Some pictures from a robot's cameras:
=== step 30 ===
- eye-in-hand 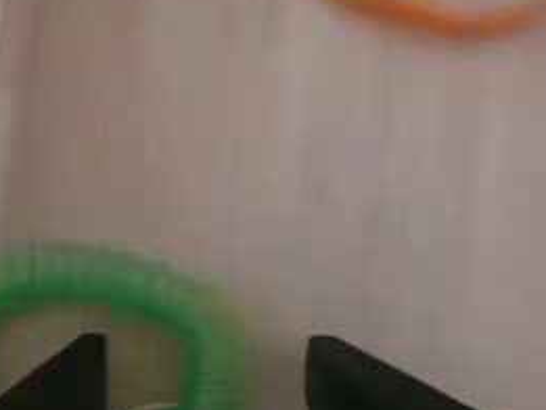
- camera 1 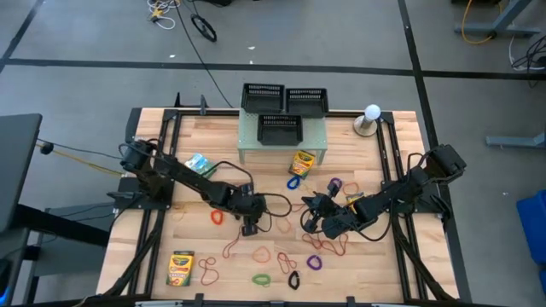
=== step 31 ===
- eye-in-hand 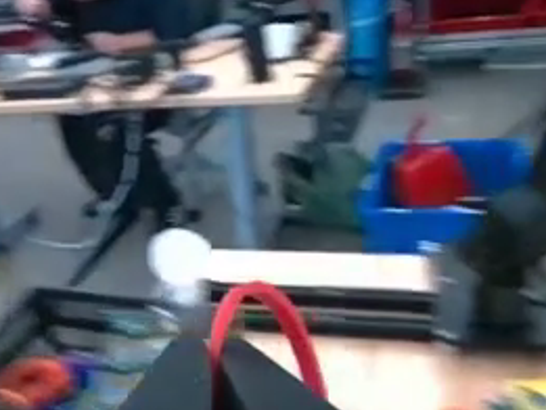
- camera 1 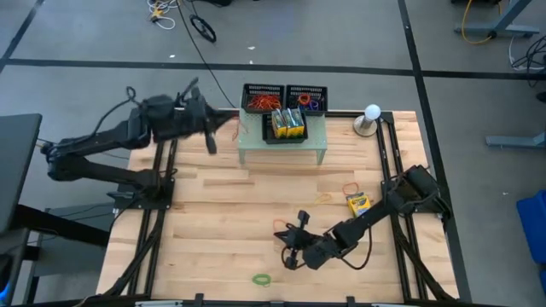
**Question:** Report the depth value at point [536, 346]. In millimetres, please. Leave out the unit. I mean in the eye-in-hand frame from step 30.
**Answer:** 118

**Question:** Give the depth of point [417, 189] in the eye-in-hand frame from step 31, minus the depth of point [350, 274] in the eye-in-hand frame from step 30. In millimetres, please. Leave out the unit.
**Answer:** 2204

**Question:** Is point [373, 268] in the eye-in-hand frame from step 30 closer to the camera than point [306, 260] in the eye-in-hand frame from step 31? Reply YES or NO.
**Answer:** YES

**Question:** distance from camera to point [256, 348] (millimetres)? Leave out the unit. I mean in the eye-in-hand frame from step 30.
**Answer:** 110

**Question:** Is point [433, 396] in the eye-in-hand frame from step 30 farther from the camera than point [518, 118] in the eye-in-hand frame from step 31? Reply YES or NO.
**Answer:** NO

